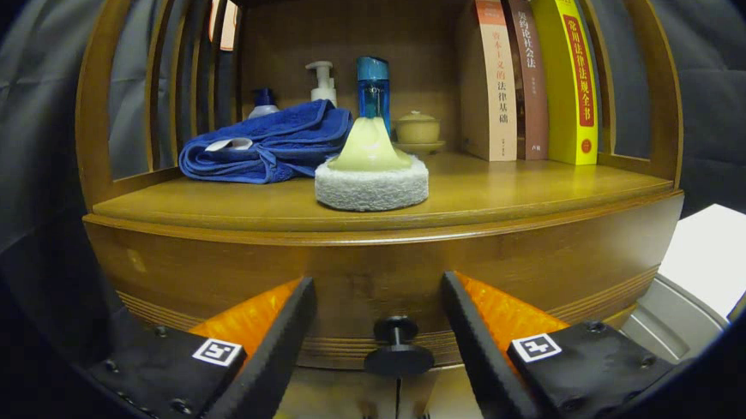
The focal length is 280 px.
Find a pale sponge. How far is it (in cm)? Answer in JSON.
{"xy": [384, 189], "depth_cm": 16.8}
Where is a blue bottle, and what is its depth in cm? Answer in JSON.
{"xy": [372, 68], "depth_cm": 42.4}
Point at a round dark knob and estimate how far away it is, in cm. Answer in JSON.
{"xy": [399, 359], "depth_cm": 11.7}
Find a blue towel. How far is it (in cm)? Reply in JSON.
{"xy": [300, 134], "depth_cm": 27.6}
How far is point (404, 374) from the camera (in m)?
0.12
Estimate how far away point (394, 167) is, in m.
0.18
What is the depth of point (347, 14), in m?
0.47
